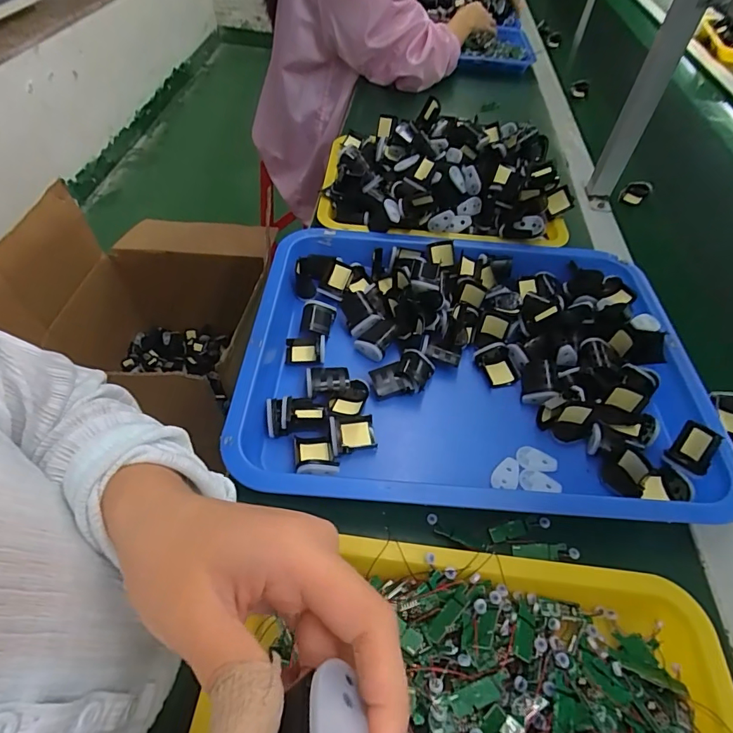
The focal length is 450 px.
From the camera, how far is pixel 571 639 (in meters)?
0.309

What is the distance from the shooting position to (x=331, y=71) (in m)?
1.003

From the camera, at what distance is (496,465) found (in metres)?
0.401

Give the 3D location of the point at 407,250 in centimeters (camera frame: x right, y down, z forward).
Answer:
(5.0, -14.1, 54.5)

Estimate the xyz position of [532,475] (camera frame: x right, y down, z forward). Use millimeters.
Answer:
(148, 97, 398)

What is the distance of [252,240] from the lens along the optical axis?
1153 mm

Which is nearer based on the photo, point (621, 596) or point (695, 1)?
point (621, 596)

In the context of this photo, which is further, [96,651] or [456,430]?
[456,430]

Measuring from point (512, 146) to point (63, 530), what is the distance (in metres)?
0.642

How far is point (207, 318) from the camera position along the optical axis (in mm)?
1276

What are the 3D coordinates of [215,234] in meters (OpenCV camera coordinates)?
(-0.395, -0.346, 1.171)

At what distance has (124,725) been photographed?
21.4 centimetres

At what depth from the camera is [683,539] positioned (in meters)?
0.372

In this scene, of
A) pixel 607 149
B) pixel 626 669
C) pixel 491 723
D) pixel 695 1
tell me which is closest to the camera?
pixel 491 723

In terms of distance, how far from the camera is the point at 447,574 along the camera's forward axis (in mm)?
318

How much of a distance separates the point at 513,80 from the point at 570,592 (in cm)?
108.1

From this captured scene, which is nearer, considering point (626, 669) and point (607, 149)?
point (626, 669)

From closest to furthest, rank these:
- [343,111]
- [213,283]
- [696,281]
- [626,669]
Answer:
[626,669]
[696,281]
[343,111]
[213,283]

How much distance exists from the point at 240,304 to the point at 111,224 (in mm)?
1306

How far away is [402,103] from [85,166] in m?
1.619

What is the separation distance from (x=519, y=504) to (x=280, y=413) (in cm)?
21.9

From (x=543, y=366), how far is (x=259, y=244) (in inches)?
34.58

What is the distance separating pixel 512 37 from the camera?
1120 millimetres
